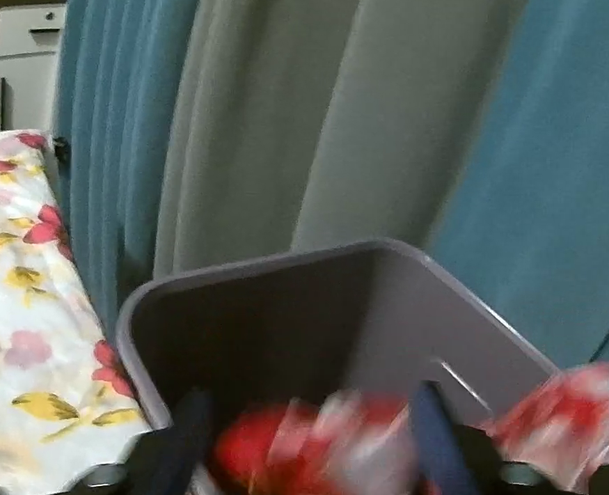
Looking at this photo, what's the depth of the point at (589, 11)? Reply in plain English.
The point at (589, 11) sits about 7.7in away.
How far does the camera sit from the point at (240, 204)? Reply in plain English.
Around 15.6in.
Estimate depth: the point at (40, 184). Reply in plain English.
Approximately 13.1in.
